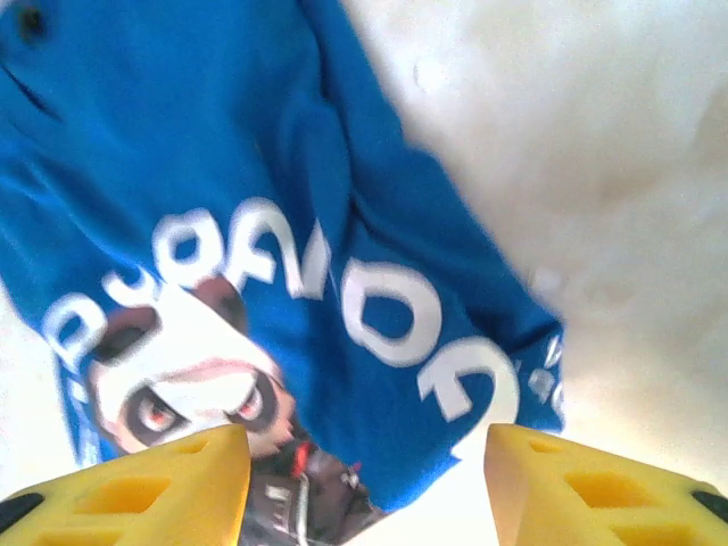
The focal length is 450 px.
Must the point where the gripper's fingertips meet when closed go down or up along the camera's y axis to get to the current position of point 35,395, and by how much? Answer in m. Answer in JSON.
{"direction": "down", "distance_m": 0.040}

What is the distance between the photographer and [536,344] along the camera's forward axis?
12.4cm

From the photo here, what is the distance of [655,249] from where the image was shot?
111mm

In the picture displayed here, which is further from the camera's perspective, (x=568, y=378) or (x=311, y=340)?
(x=311, y=340)

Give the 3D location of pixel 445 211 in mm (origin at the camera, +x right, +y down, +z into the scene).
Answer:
(24, -20, 132)

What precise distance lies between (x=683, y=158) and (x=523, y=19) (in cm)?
5.7

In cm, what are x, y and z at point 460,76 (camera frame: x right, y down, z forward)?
(2.9, -6.1, 13.5)

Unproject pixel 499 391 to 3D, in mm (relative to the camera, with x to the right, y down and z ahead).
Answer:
(37, 31, 121)

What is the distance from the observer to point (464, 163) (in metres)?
0.135

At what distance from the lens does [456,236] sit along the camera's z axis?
0.131 meters

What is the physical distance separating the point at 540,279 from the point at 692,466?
2.30 inches

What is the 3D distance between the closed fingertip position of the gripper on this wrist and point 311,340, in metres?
0.055

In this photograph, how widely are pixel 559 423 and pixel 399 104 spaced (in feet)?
0.353

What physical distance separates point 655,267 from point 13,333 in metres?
0.360

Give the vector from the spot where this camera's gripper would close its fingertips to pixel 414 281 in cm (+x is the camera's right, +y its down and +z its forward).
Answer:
(1.4, -3.4, 4.0)

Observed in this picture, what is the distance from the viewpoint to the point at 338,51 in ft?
0.474

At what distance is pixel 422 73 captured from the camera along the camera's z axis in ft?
0.461

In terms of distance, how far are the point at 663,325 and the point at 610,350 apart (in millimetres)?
14

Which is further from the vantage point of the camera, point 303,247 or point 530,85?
point 303,247

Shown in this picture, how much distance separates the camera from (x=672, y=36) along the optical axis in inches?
4.24

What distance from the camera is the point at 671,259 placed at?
4.33 inches

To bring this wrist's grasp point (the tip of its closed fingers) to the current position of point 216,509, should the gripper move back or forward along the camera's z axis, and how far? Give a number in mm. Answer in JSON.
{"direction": "back", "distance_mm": 19}

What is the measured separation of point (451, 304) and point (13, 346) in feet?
1.020

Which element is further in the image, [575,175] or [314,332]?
[314,332]

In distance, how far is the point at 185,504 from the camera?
6.2 centimetres
